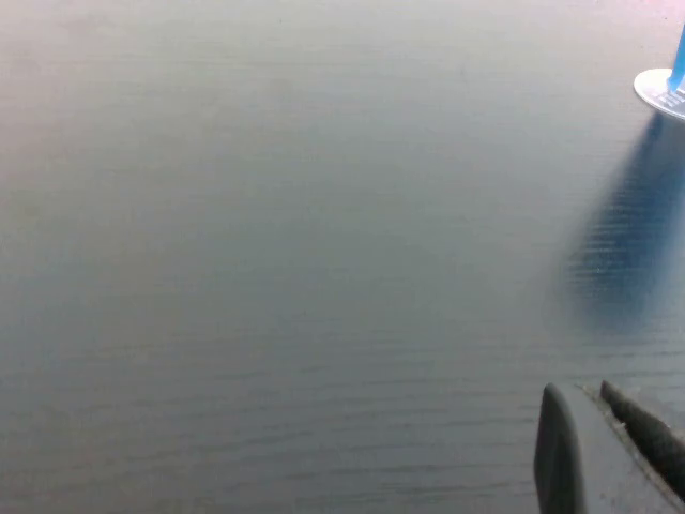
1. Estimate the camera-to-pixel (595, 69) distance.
Around 12.8 in
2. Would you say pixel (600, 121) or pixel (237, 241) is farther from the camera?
Pixel (600, 121)
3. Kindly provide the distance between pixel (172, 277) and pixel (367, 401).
Around 2.6 in
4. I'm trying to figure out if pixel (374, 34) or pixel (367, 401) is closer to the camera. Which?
Pixel (367, 401)
